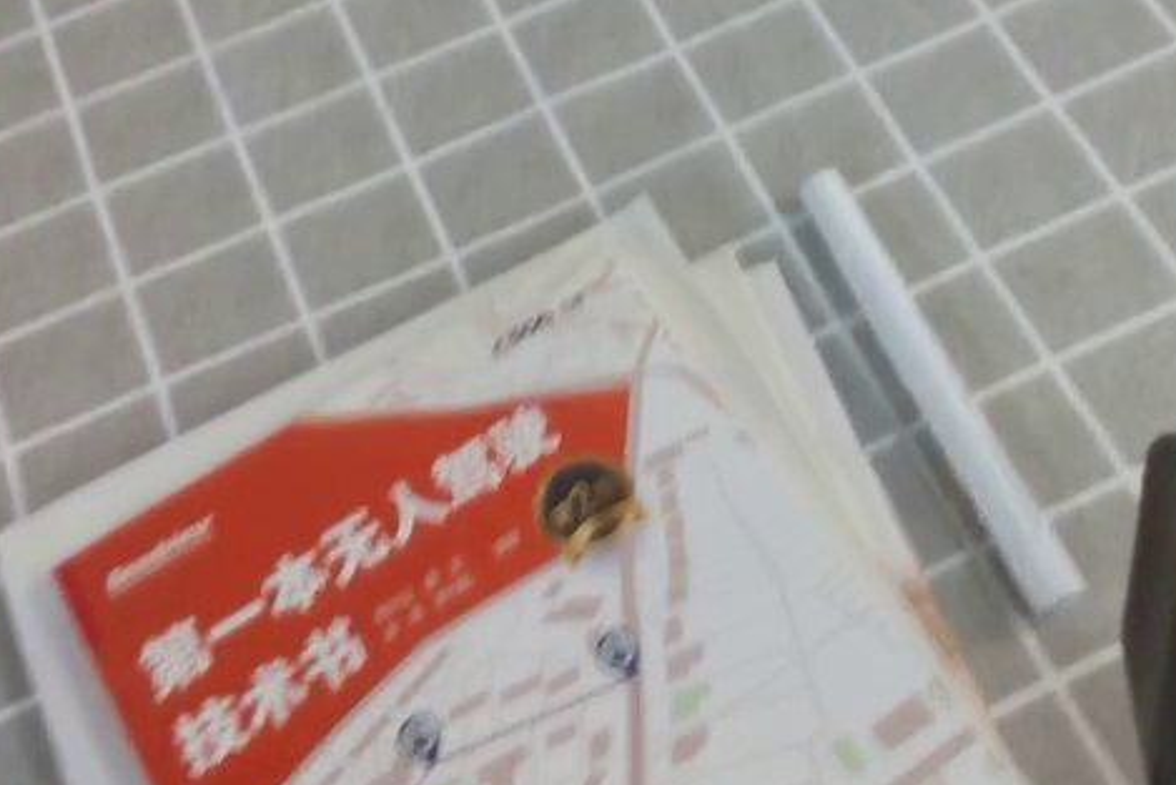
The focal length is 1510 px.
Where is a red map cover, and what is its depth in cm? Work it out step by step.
Position in the image: (244, 613)
Endpoints: (121, 711), (629, 397)
Size in the image = sqrt((629 - 121)**2 + (711 - 397)**2) = 597 px
True size ~ 14.8 cm
Distance from the camera = focal length * true size / size in the image = 1510 * 14.8 / 597 = 37.4 cm
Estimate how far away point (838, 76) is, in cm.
49.0
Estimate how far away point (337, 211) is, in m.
0.487
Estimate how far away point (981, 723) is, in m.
0.360
